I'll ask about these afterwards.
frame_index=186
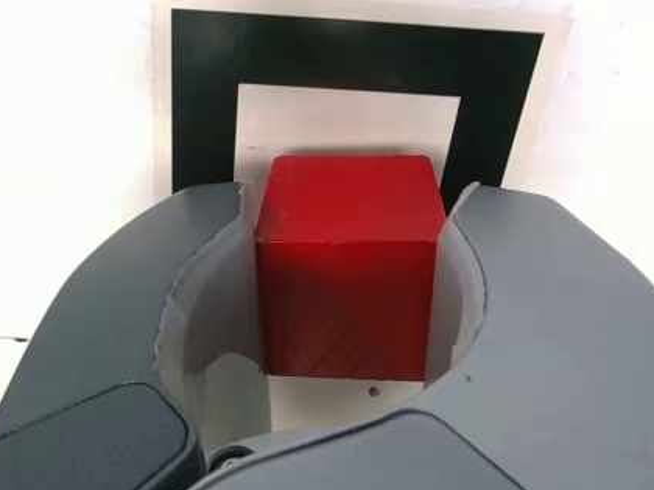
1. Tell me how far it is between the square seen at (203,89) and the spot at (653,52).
The square seen at (203,89) and the spot at (653,52) sit about 0.121 metres from each other.
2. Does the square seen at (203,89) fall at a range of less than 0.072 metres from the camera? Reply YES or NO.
NO.
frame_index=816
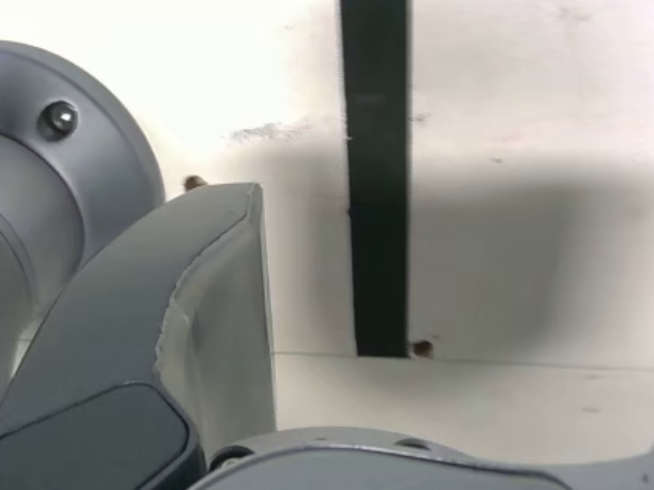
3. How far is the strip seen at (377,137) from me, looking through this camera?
From the lens, the strip seen at (377,137) is about 0.194 metres away.
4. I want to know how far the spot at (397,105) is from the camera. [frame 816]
From where the picture was taken, the spot at (397,105) is about 0.189 metres away.
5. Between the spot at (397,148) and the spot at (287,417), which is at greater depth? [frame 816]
Of the spot at (397,148) and the spot at (287,417), the one with the larger depth is the spot at (287,417).
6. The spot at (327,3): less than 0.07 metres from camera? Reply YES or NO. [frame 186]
NO.
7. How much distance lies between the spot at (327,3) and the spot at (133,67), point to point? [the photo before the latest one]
The estimated distance from the spot at (133,67) to the spot at (327,3) is 0.054 metres.
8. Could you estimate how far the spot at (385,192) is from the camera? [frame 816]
Seen from the camera, the spot at (385,192) lies at a depth of 0.203 metres.
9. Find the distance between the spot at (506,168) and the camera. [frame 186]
The range from the camera to the spot at (506,168) is 0.186 metres.
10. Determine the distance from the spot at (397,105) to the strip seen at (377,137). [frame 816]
The 3D distance between the spot at (397,105) and the strip seen at (377,137) comes to 0.012 metres.
